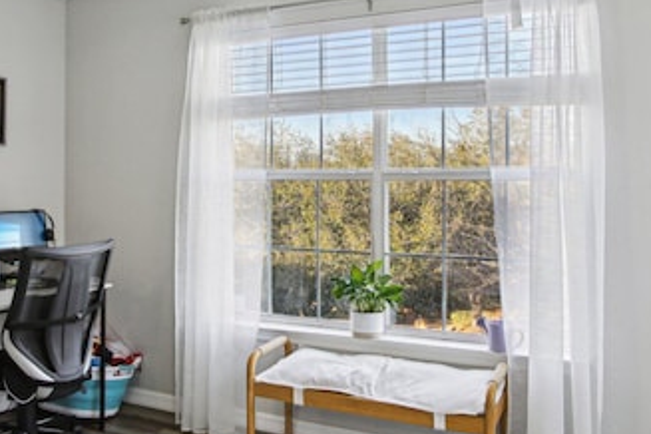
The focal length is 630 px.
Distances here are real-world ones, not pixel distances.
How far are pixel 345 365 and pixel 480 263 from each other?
811mm

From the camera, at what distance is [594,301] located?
2644 millimetres

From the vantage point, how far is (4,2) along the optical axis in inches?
145

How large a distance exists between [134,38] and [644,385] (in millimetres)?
3277

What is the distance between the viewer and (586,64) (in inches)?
103

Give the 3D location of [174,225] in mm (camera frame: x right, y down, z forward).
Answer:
(-887, 47, 3707)

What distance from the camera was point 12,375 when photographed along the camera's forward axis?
285cm

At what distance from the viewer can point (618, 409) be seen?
8.93 feet

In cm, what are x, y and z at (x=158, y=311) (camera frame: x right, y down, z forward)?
(-100, 56, 381)

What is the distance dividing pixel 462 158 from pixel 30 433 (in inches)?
95.8

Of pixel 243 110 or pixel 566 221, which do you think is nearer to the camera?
pixel 566 221

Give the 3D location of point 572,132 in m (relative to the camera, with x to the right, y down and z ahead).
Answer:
(1.04, -0.36, 2.62)

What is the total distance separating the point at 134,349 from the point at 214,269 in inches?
35.7

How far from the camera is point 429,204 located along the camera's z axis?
315 centimetres

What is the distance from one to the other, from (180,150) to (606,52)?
87.0 inches

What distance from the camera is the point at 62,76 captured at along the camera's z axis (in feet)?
13.3

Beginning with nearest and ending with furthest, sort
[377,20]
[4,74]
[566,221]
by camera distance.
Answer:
[566,221] → [377,20] → [4,74]

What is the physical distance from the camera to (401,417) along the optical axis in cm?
270

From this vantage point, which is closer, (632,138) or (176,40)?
(632,138)

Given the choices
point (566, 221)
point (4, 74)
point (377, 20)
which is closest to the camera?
point (566, 221)

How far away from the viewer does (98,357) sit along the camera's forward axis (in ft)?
11.9

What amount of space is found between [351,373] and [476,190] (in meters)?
1.05
